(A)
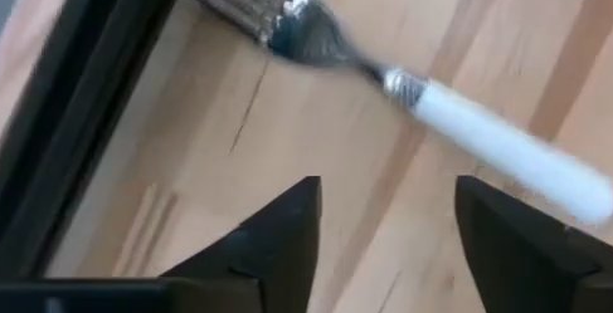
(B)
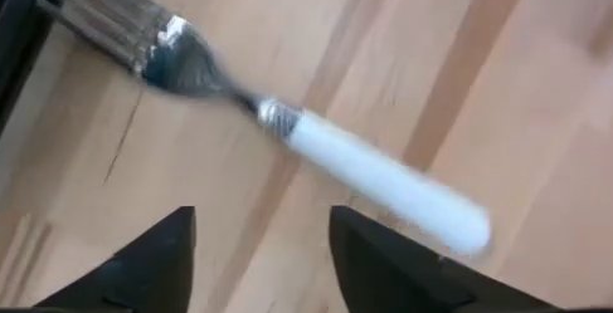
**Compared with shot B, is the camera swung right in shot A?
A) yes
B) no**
B)

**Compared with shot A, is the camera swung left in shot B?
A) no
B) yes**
A)

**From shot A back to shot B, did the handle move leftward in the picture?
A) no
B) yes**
B)

